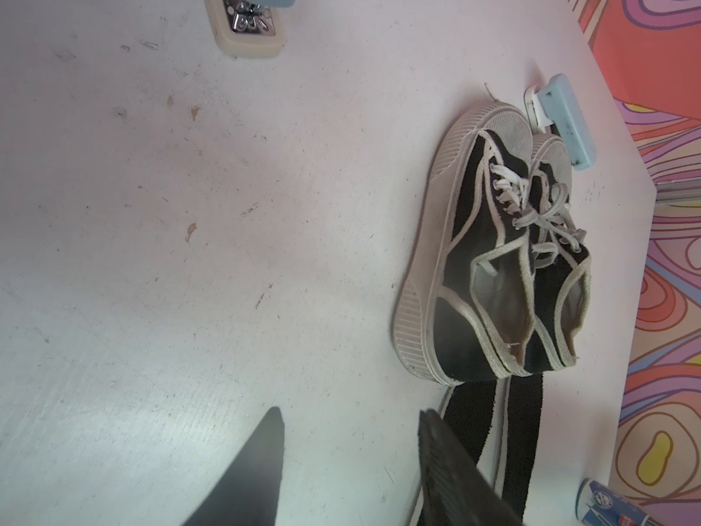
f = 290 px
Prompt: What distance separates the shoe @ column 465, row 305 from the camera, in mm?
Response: The shoe @ column 465, row 305 appears at a camera distance of 209 millimetres.

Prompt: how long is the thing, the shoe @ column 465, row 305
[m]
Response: End to end, the shoe @ column 465, row 305 spans about 0.214 metres.

